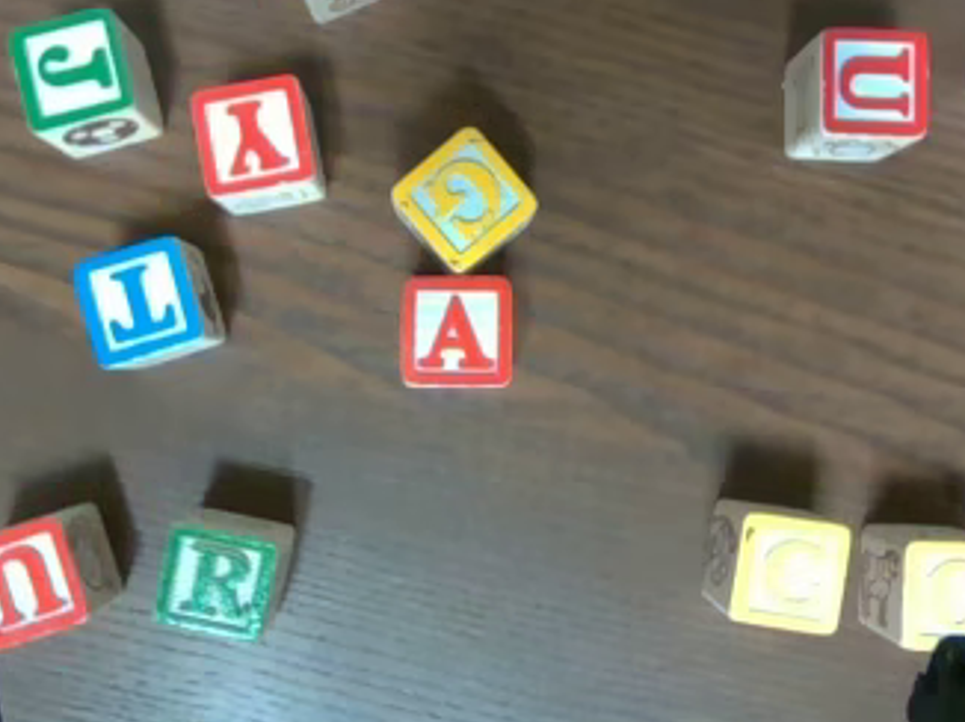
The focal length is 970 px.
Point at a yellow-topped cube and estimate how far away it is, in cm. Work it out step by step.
Pixel: (463, 199)
Opposite edges: (427, 158), (499, 244)
Size in the image = √((499 - 427)² + (244 - 158)²) = 112 px
Real size ≈ 3.1 cm
Depth = focal length · real size / size in the image = 970 · 3.1 / 112 = 26.8 cm
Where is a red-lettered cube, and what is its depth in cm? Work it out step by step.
Pixel: (259, 161)
Opposite edges: (201, 156), (312, 134)
Size in the image = √((312 - 201)² + (156 - 134)²) = 113 px
Real size ≈ 3.1 cm
Depth = focal length · real size / size in the image = 970 · 3.1 / 113 = 26.6 cm
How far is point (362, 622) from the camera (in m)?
0.29
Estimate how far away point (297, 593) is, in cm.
29.0
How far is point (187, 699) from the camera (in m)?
0.29
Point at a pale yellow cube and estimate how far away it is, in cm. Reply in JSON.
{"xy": [936, 572], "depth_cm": 26.1}
